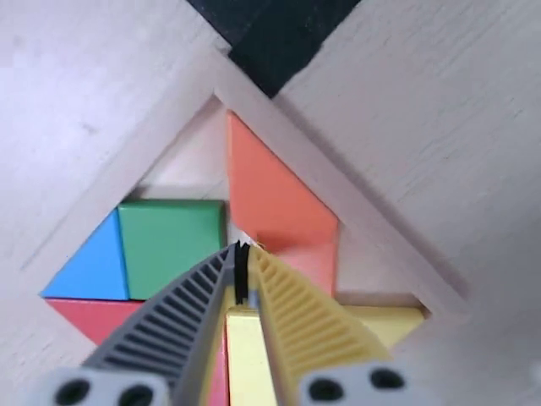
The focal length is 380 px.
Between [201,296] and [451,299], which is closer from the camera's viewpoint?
[201,296]

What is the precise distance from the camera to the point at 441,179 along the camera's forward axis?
12.7 centimetres

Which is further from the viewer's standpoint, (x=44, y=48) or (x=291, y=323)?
(x=44, y=48)

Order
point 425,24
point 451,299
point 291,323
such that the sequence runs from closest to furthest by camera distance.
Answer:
1. point 291,323
2. point 425,24
3. point 451,299

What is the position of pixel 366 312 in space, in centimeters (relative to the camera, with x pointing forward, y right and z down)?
(13.7, 3.7, 4.1)

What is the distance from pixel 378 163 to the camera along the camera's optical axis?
0.415 ft

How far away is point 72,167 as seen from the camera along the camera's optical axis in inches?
5.35

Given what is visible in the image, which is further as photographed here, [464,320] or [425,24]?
[464,320]

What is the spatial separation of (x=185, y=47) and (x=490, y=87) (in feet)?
0.311

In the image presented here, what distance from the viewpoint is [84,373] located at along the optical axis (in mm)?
73

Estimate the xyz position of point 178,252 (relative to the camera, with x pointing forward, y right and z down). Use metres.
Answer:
(0.133, -0.029, 0.019)

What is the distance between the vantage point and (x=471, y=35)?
114 mm

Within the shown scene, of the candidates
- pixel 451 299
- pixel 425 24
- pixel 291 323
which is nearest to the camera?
pixel 291 323

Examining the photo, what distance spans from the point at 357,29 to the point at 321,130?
32 millimetres

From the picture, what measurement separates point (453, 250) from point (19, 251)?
0.159 metres

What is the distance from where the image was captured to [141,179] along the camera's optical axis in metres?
0.134

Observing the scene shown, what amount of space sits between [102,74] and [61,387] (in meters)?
0.094

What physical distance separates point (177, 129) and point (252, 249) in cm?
4.7

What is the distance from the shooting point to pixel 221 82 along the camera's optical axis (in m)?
0.123

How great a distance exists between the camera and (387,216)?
132mm

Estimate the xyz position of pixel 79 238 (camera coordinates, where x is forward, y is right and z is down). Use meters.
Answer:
(0.143, -0.067, 0.015)

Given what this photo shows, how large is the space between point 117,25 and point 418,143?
0.102 m

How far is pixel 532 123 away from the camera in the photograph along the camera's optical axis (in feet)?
0.393
